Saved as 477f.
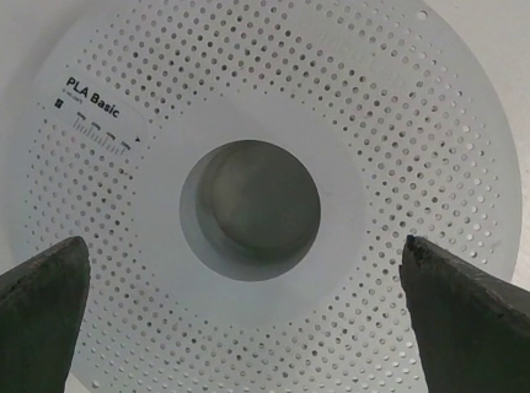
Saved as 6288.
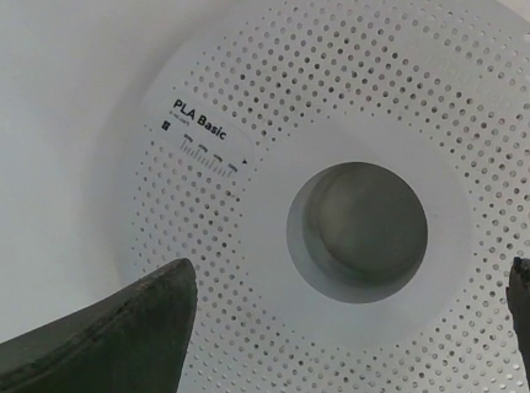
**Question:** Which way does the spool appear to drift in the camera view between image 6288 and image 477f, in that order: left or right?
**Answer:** left

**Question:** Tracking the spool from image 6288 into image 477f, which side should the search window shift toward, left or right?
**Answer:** left

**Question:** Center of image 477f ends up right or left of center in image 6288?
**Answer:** right

